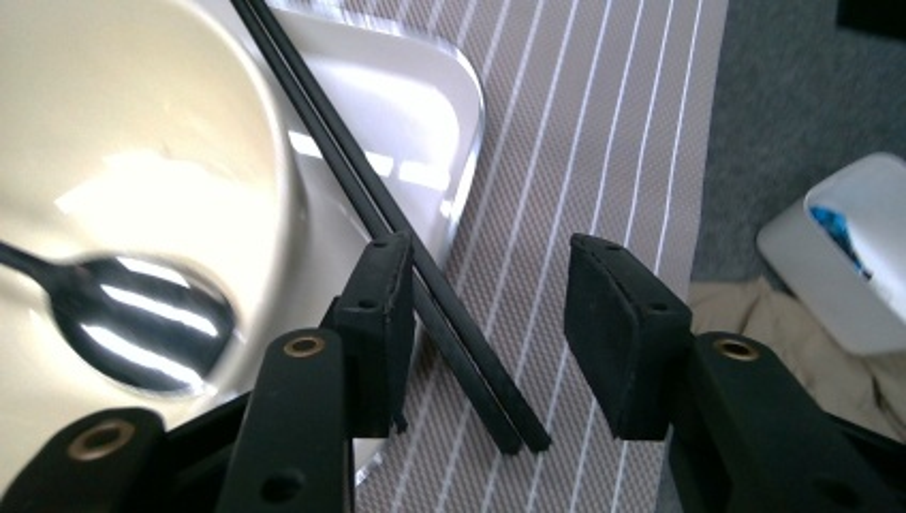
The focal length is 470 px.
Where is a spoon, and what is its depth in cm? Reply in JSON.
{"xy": [148, 311], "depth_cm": 12.4}
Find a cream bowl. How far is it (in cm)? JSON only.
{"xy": [139, 137], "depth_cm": 14.3}
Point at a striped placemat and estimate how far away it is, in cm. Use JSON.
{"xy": [599, 129], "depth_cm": 17.0}
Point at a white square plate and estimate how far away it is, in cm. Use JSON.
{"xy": [428, 105], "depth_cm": 16.9}
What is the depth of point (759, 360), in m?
0.066
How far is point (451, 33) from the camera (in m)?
0.178
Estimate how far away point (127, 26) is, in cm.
11.3
